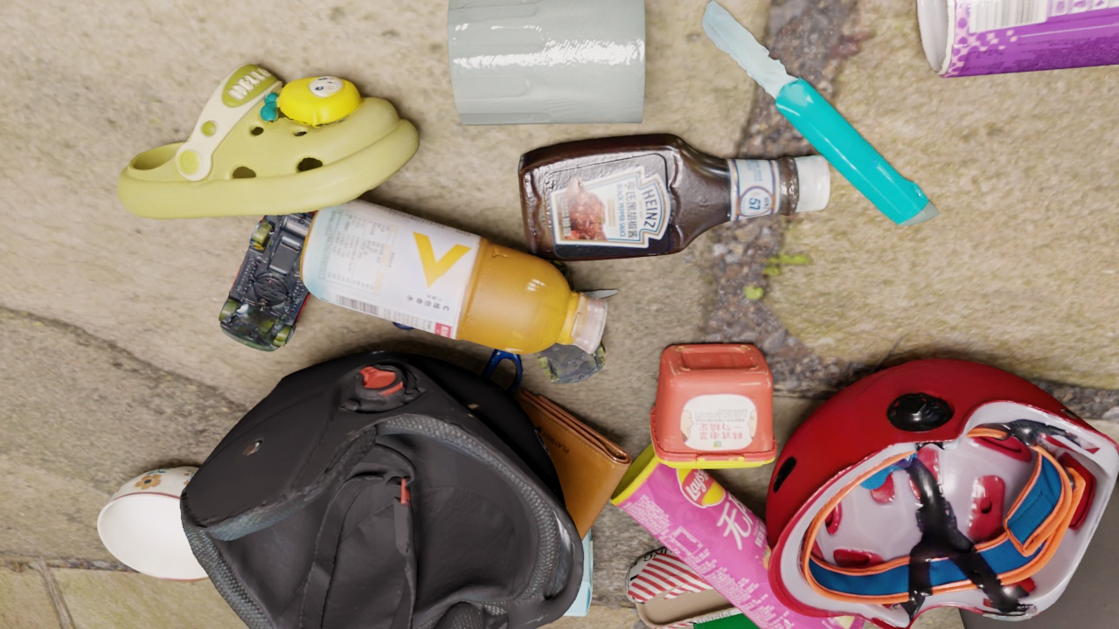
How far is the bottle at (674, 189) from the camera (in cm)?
52.1
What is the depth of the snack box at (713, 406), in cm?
60.3
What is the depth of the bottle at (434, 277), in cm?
50.8
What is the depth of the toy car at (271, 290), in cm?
55.9
